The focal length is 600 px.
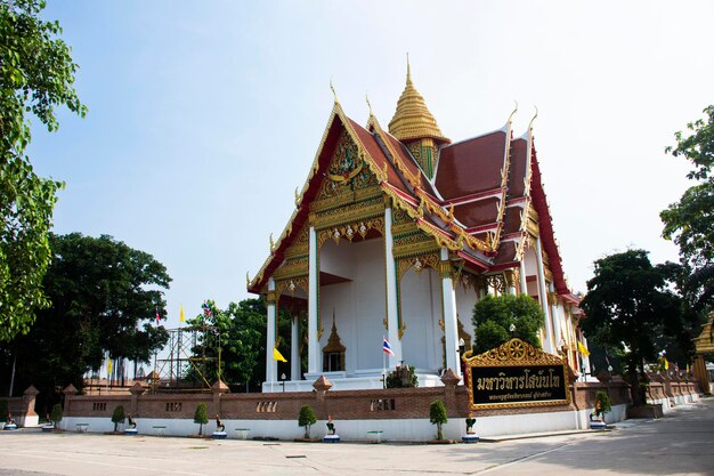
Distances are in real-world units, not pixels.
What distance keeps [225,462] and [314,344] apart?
30.6 feet

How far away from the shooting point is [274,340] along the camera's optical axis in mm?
20266

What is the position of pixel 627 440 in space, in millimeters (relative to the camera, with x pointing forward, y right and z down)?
(11906, 5383, 4011)

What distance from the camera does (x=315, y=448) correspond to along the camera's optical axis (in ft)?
41.0

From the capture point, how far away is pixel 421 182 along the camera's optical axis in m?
21.9

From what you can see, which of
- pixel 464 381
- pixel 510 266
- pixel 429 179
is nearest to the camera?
pixel 464 381

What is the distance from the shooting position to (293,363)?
71.5 feet

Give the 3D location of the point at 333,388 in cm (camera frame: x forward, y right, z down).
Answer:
(1766, -69, 444)

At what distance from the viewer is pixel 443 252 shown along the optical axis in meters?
17.2

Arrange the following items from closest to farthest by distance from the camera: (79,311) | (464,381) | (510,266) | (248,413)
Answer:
(464,381), (248,413), (510,266), (79,311)

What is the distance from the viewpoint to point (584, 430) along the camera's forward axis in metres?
14.5

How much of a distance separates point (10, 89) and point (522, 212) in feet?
54.0

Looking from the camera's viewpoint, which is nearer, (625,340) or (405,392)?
(405,392)

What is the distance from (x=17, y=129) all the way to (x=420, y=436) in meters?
9.79

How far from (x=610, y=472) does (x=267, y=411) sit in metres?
9.62

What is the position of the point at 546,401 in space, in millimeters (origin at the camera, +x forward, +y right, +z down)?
(14312, 4536, 3896)

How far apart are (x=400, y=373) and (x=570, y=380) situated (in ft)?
13.8

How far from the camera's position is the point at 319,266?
20375 mm

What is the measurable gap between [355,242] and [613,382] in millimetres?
9805

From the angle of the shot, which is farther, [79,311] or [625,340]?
[79,311]

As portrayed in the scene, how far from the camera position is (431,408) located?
12578 mm

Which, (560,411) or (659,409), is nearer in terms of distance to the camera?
(560,411)

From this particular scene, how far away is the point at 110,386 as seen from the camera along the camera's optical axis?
32.2 m
